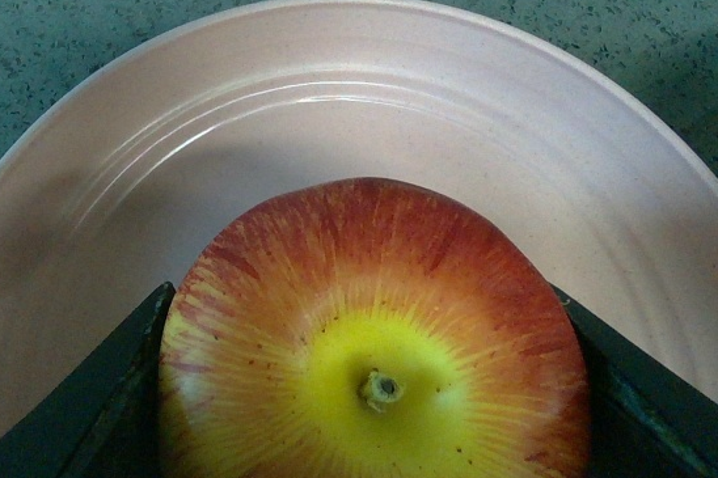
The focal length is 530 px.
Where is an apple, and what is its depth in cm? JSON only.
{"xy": [360, 335], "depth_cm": 7.3}
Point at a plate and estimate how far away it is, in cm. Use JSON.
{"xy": [260, 101], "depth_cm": 15.2}
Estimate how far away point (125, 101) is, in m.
0.139
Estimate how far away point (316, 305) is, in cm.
7.4
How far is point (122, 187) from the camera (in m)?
0.142
